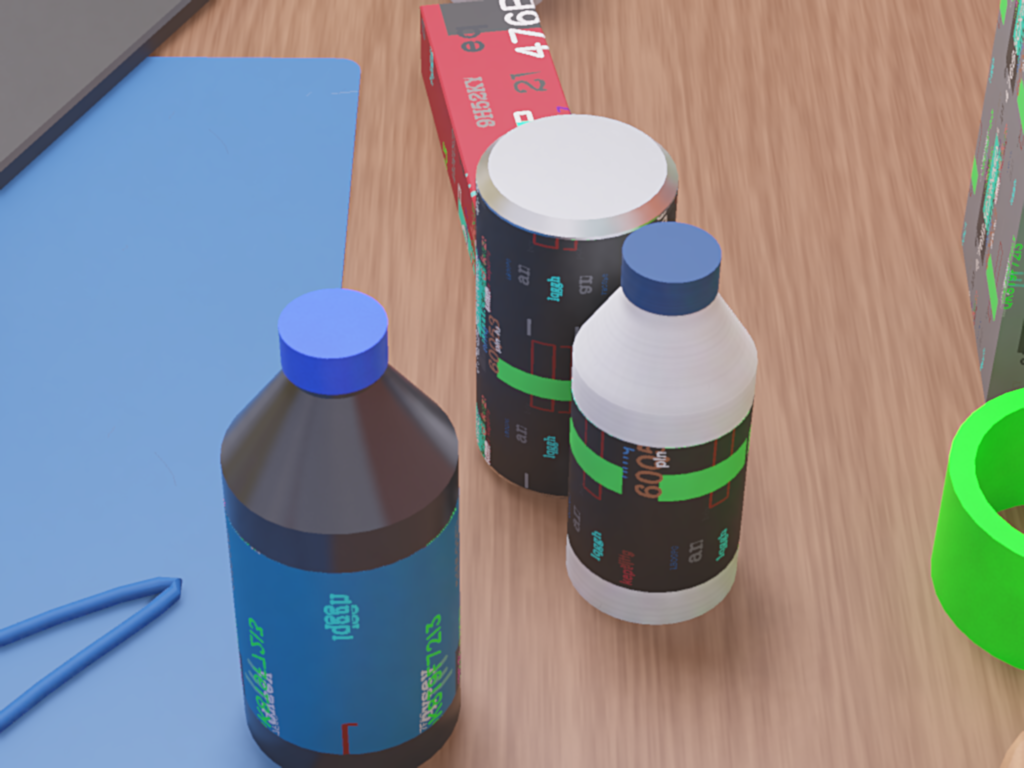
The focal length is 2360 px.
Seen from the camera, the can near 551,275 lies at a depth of 754 mm.
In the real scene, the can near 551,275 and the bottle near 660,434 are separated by 68 mm, point to point.
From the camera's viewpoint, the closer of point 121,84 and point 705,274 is point 705,274.
